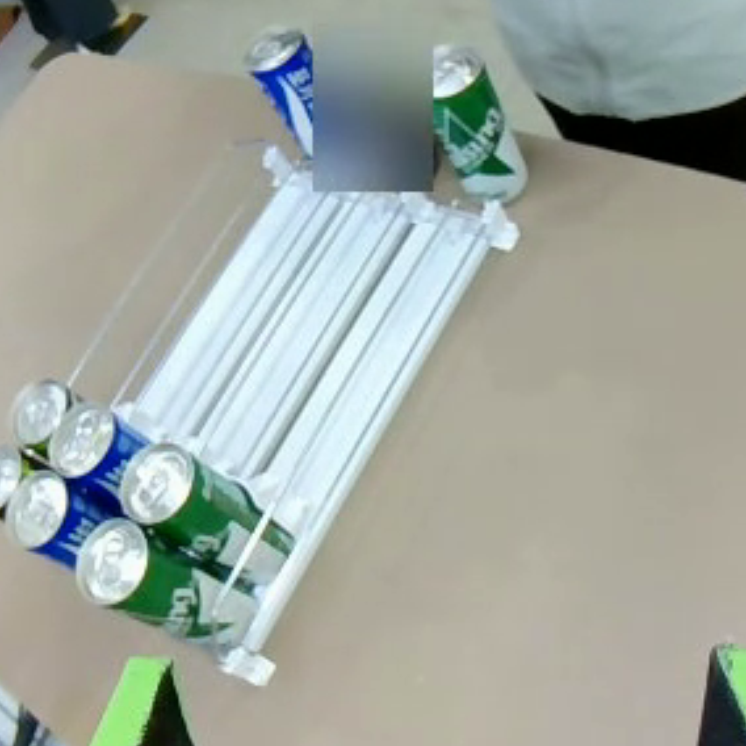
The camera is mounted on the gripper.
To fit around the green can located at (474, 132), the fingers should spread 1.9 in.
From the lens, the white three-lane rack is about 28.0 in away.
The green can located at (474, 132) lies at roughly 26.0 in from the camera.
